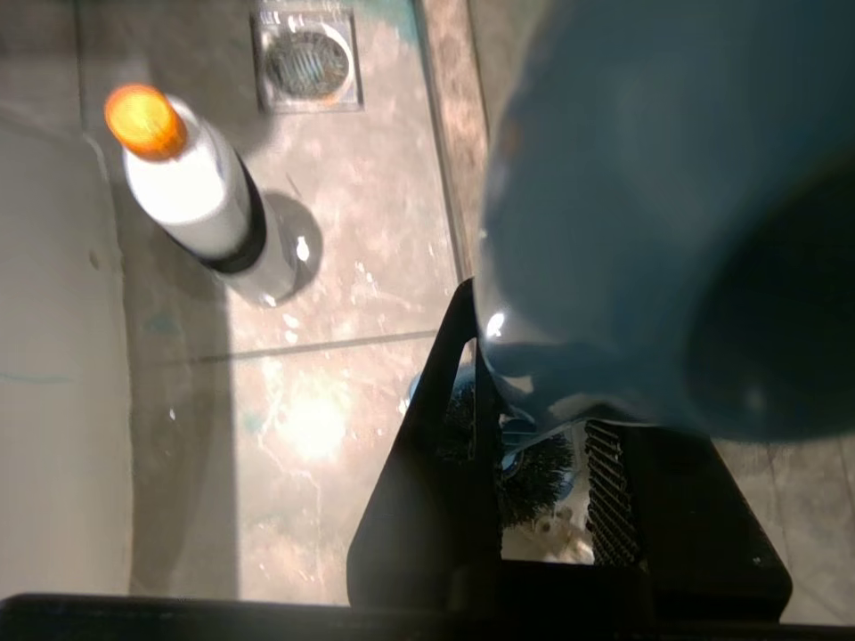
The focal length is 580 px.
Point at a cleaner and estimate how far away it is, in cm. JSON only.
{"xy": [186, 174], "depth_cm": 30.4}
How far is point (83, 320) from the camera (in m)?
0.468
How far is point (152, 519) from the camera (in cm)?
50.0
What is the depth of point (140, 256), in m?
0.529
